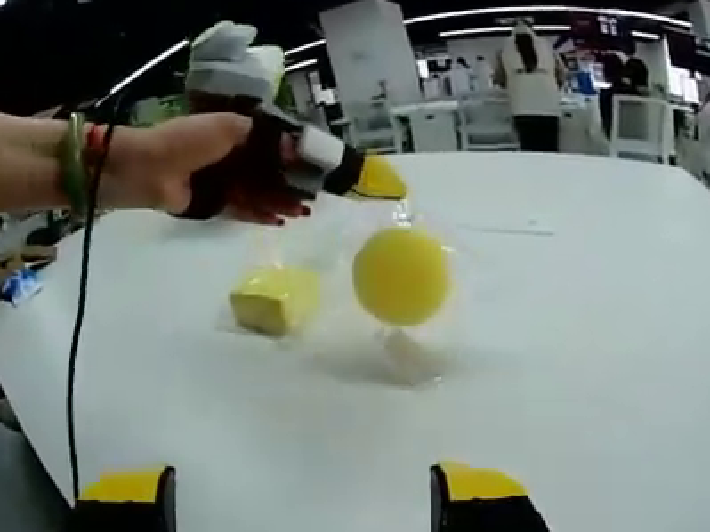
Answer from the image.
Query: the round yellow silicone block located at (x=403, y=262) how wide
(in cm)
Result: Roughly 7.6 cm
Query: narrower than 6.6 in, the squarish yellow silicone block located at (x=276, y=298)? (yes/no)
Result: Yes
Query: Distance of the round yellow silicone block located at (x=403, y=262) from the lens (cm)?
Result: Roughly 27.9 cm
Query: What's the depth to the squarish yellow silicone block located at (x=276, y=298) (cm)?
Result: Roughly 38.5 cm
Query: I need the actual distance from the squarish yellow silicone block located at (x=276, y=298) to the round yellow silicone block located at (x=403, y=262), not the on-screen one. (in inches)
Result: Roughly 5.9 in
